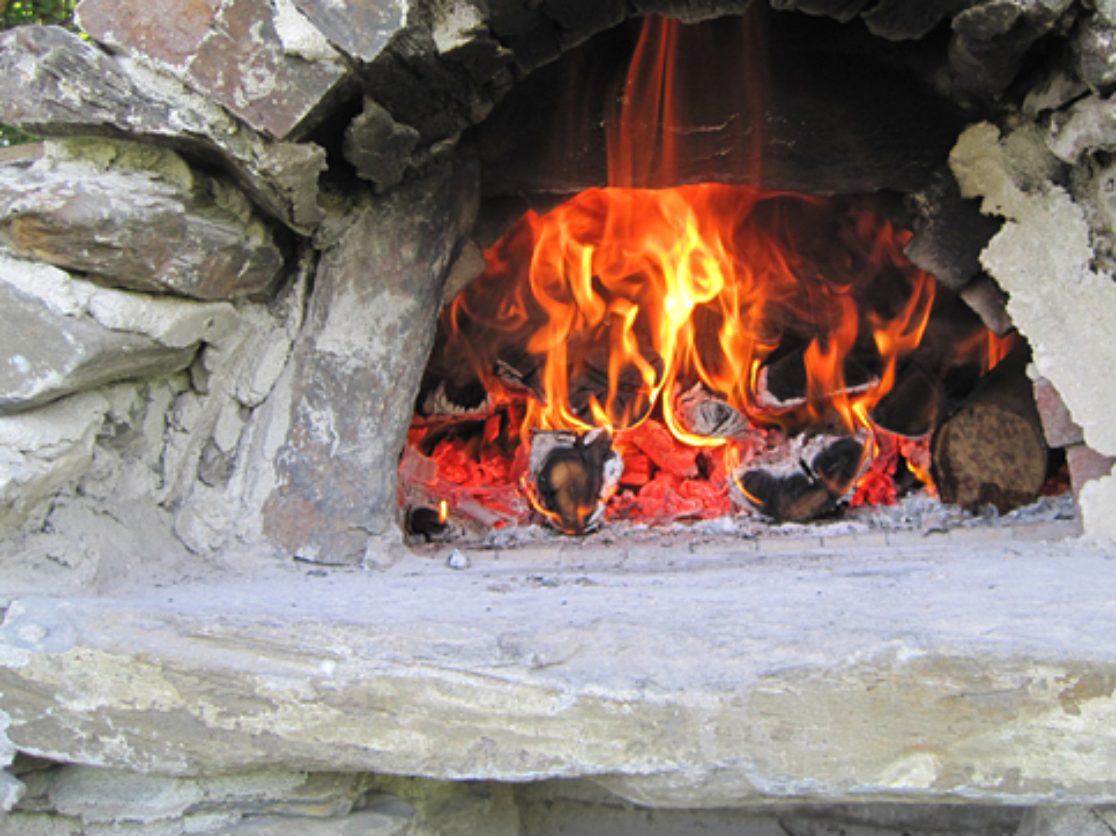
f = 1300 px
Before I do anything, I need to know how wide the rough stone block at [361, 368] is. Report lengths in cm. Reply in plain English.
Roughly 11.1 centimetres.
Tell me the distance between the camera and the limestone block at [1080, 361]. Report lengths in cm. Reply in plain English.
Approximately 113.1 centimetres.
What does the burning log at [994, 442] measure across, in cm? Reply in plain English.
11.3 centimetres wide.
i need the depth for the burning log at [994, 442]
Report lengths in cm. Reply in plain English.
About 131.7 centimetres.
How long is the rough stone block at [361, 368] please, in cm? Reply in plain English.
Around 35.0 centimetres long.
